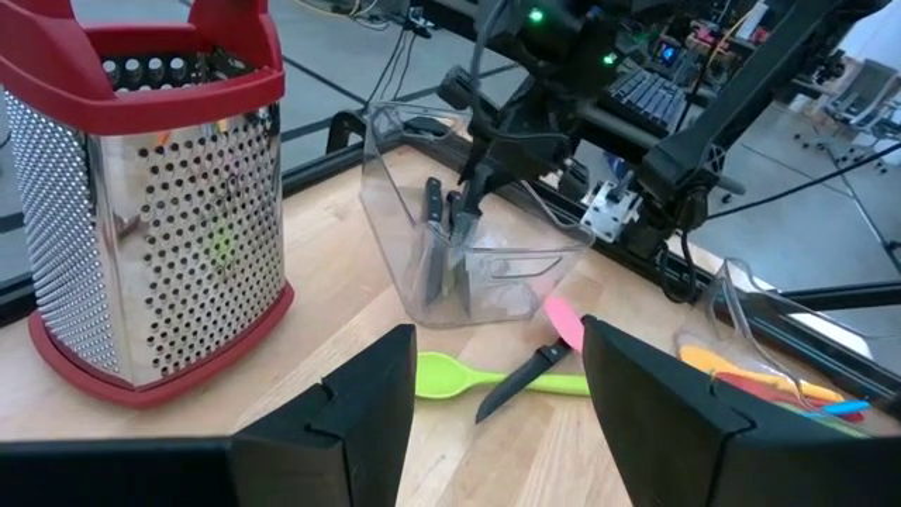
**Suppose scene points in front of the lens get negative z values. Which object's z is the minimum of the two, the knife at 549,354 or the grater at 148,173?
A) the knife B) the grater**
A

**Is the knife at 549,354's pixel column index in the image higher than the grater at 148,173's?
A) no B) yes**
B

**If the knife at 549,354 should be pushed away from the grater at 148,173, do the fingers go on its right or left side in the camera image?
A) left B) right**
A

**Moving straight from the camera at a steady speed, which of the grater at 148,173 or the knife at 549,354 would be reached sooner?
A) the knife B) the grater**
B

